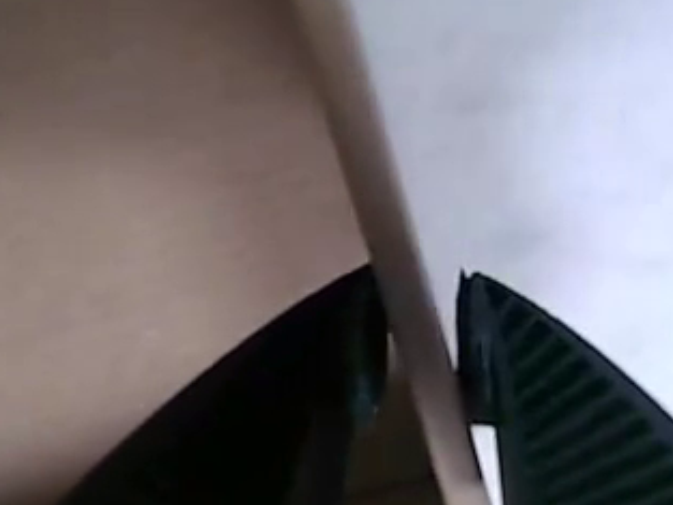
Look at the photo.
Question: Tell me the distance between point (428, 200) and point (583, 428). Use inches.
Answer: 2.5 inches

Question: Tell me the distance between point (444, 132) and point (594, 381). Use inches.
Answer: 2.3 inches

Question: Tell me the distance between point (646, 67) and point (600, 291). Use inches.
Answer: 1.6 inches

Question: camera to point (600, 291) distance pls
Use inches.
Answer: 6.5 inches

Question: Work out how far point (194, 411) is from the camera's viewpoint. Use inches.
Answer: 4.3 inches

